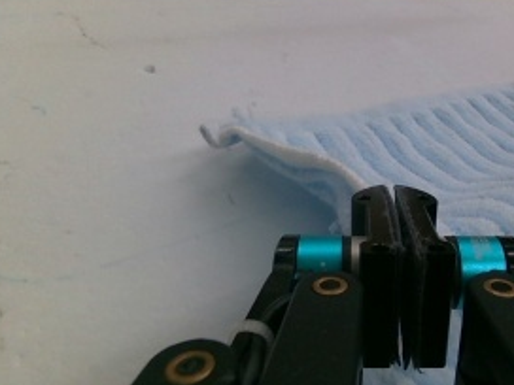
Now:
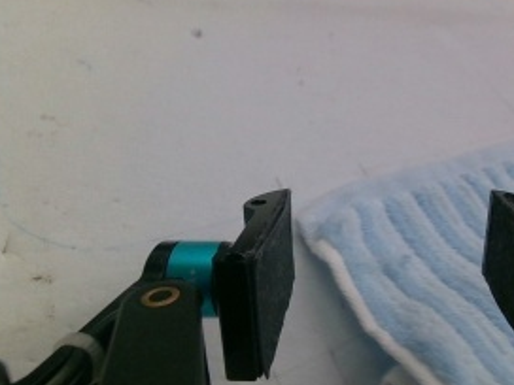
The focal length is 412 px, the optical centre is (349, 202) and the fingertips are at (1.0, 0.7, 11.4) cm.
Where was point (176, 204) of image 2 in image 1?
[129, 230]
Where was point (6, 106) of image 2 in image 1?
out of view
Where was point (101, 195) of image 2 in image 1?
[53, 229]
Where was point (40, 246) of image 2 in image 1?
out of view
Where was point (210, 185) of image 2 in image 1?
[163, 209]
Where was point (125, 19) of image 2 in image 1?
[79, 64]
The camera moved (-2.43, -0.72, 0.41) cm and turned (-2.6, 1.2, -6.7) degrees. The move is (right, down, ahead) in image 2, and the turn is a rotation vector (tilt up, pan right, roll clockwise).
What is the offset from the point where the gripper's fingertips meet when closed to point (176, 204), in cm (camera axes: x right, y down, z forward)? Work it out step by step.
Same point in image 1: (129, 230)
Lens distortion: small
Corrected for the turn = (129, 230) rotated by (2.6, -1.2, 6.7) degrees = (117, 185)
Shift in x = 117 − 176 = -59 px
Pixels from centre = 117 − 349 = -232 px
Depth = (focal length × move right − pixels from centre × move ahead) ÷ shift = (412 × (-2.43) − (-232) × 0.41) ÷ (-59) = (-1001.16 − (-95.12)) ÷ (-59) = -906.04 ÷ (-59) = 15.4 cm
Right of the camera = (x − centre x) × depth ÷ focal length = (176 − 349) × 15.4 ÷ 412 = -6.5 cm
Down from the camera = (y − centre y) × depth ÷ focal length = (204 − 202) × 15.4 ÷ 412 = 0.1 cm
Offset = (right, down, depth) − fingertips = (-6.5, 0.1, 15.4) − (1.0, 0.7, 11.4) = (-7.5, -0.6, 4.0) cm
Is that point where the fingertips would close? no
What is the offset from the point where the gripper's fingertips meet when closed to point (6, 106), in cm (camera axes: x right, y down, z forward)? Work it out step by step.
Same point in image 1: out of view, so can't triangulate
Depth by eye ≈ 14.9 cm
Right of the camera ≈ -12.6 cm
Down from the camera ≈ -3.5 cm
Offset = (right, down, depth) − fingertips = (-12.6, -3.5, 14.9) − (1.0, 0.7, 11.4) = (-13.6, -4.2, 3.5) cm
Is that point where the fingertips would close? no
